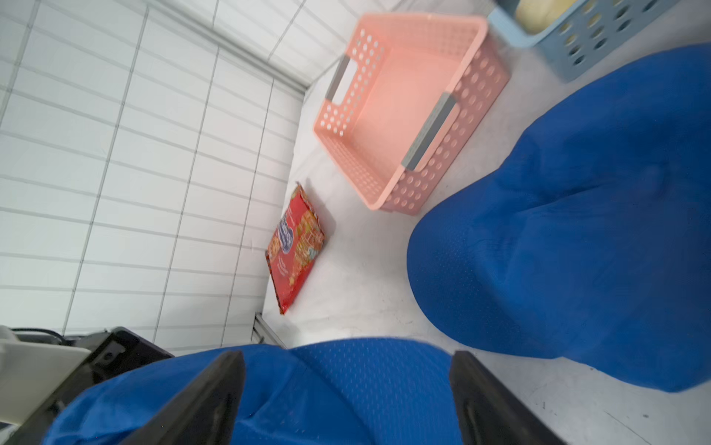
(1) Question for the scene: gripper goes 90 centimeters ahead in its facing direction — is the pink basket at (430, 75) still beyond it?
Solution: no
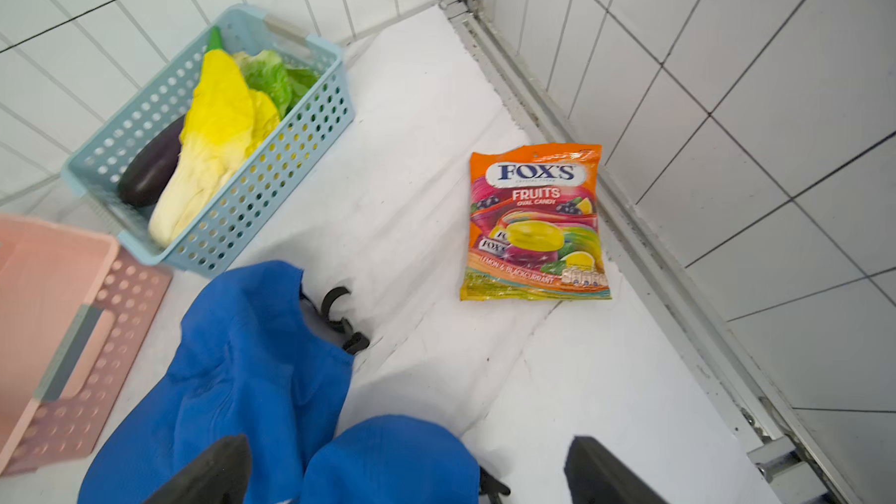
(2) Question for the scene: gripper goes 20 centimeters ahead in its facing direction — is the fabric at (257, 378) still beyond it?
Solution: no
